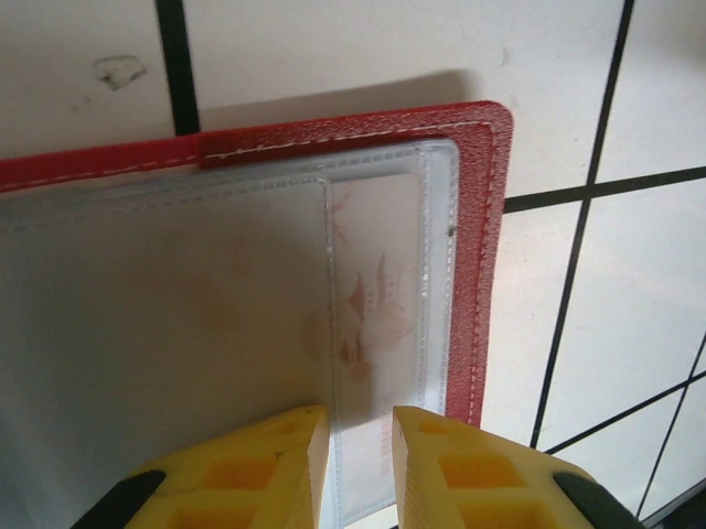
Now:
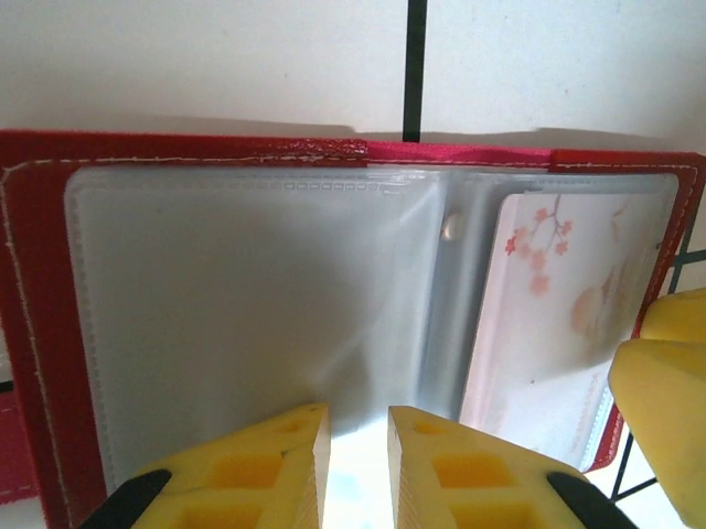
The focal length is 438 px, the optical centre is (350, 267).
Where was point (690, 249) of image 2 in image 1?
[599, 179]
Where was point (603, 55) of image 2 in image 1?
out of view
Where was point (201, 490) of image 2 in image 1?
on the gripper
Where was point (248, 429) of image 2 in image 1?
on the gripper
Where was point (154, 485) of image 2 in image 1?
on the gripper
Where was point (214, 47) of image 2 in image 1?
out of view
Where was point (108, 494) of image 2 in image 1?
on the gripper
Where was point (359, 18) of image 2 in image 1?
out of view
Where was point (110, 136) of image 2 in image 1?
out of view
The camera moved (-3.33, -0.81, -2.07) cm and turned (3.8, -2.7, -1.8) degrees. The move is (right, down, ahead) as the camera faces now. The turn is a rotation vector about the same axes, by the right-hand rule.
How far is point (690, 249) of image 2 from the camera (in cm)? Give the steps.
Same point in image 1: (599, 179)
Lens distortion: small
Corrected for the turn = (599, 179) rotated by (-3.8, 2.7, 1.8) degrees = (626, 215)
Shift in x = 626 - 690 = -64 px
Pixels from centre = 626 - 350 = 276 px
Depth = (focal length * move right - pixels from centre * move ahead) / shift = (438 * (-3.33) - 276 * (-2.07)) / (-64) = (-1458.54 - (-571.32)) / (-64) = -887.22 / (-64) = 13.9 cm
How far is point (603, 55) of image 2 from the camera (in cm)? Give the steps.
Same point in image 1: out of view, so can't triangulate
Depth ≈ 9.8 cm
